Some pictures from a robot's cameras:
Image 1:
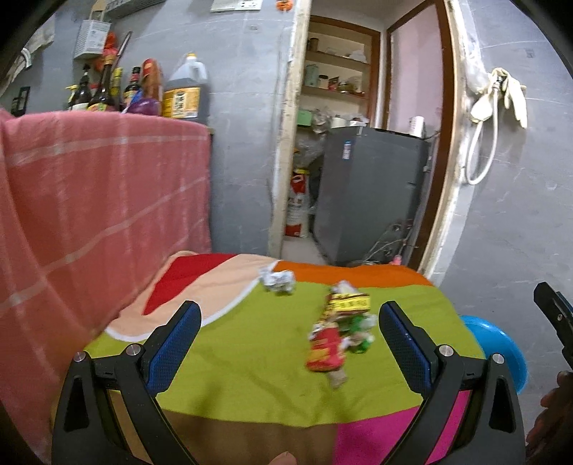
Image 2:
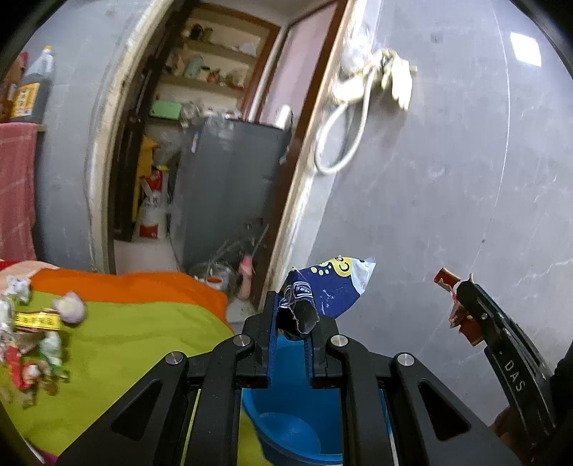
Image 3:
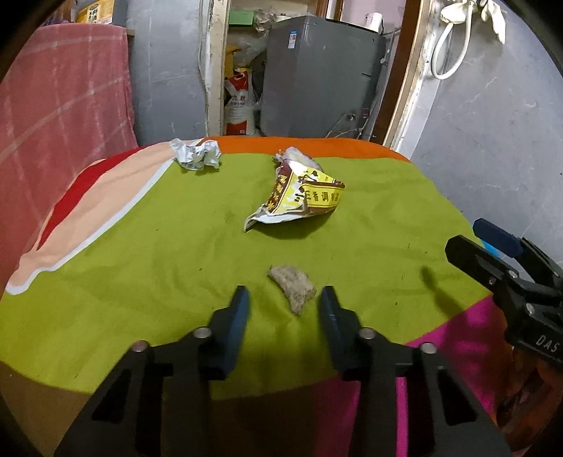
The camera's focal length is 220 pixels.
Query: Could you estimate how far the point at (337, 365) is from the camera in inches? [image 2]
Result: I'd estimate 2.6 in.
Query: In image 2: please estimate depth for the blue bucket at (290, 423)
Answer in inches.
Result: It's 16.3 in away.
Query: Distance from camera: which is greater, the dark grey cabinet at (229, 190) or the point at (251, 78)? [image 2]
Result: Looks like the point at (251, 78).
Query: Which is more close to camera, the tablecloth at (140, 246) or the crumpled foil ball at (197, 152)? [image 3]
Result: That's the tablecloth.
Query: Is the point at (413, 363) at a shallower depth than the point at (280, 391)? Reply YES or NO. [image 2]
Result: YES.
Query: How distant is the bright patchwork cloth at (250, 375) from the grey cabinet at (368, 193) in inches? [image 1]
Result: Straight line: 43.2 in.
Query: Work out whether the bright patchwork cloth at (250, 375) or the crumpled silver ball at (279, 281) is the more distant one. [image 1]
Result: The crumpled silver ball, it's more distant.
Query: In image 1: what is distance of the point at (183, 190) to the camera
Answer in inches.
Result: Approximately 16.3 in.
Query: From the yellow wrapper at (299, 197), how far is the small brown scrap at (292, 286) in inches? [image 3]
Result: approx 2.6 in
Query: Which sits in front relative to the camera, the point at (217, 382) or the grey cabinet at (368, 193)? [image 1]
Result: The point at (217, 382), I think.
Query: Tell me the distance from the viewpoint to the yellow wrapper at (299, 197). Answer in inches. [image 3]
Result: Looks like 6.0 in.
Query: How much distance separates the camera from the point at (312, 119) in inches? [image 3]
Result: It's about 38.4 in away.
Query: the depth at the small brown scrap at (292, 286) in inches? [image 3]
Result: 4.8 in.
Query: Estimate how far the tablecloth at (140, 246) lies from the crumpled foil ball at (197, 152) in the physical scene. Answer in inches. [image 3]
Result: The distance is about 4.0 in.
